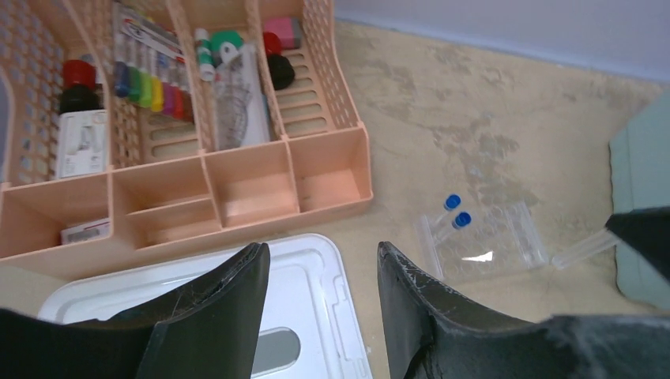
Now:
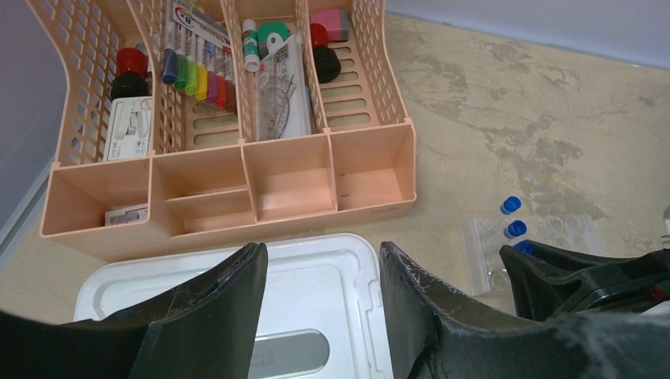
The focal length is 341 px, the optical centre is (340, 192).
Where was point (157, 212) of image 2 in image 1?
[120, 227]
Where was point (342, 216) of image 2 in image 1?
[304, 218]
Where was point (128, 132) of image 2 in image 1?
[81, 147]
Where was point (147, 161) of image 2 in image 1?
[105, 176]
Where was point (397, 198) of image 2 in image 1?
[356, 197]
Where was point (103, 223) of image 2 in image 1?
[59, 241]
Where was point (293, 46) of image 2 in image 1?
[247, 55]
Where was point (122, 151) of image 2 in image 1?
[77, 167]
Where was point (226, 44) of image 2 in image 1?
[179, 54]
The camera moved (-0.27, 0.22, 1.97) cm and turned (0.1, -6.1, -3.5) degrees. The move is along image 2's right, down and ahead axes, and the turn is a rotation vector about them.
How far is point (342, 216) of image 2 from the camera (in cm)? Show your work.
Match in image 1: (304, 218)
Lens distortion: small
With the camera's turn undone = (304, 218) rotated by (-0.1, 6.1, 3.5) degrees = (339, 217)
Disparity in x = 339 - 342 = -3 px, too small to triangulate
Estimated depth ≈ 34.4 cm
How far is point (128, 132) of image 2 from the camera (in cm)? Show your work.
Match in image 1: (81, 147)
Lens distortion: small
With the camera's turn undone = (81, 147) rotated by (-0.1, 6.1, 3.5) degrees = (137, 137)
Disparity in x = 137 - 128 = 9 px, too small to triangulate
Estimated depth ≈ 36.2 cm
